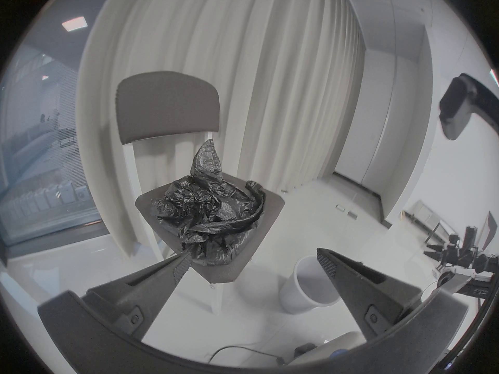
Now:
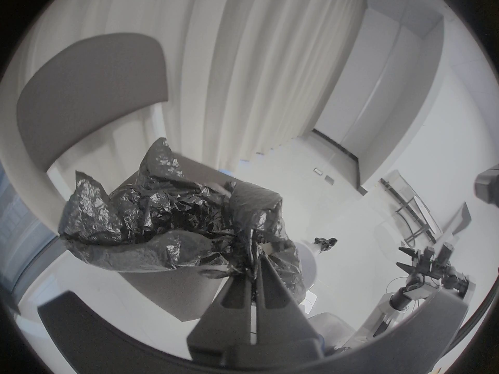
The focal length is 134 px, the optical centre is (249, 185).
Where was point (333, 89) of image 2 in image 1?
[348, 132]
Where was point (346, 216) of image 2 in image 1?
[371, 248]
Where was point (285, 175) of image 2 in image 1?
[308, 210]
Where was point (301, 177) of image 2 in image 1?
[323, 213]
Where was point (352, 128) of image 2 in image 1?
[370, 167]
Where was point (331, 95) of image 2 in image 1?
[346, 138]
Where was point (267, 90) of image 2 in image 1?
[289, 134]
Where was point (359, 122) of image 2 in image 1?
[376, 160]
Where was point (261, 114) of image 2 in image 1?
[285, 154]
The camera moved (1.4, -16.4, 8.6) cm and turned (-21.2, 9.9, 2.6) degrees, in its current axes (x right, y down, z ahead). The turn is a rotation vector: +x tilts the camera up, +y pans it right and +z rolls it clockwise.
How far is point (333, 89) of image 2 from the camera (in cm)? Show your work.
Same point in image 1: (348, 132)
Lens distortion: too large to triangulate
Depth by eye: about 193.2 cm
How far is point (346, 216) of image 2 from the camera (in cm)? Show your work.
Same point in image 1: (371, 248)
Lens distortion: too large to triangulate
Depth by eye: about 110.6 cm
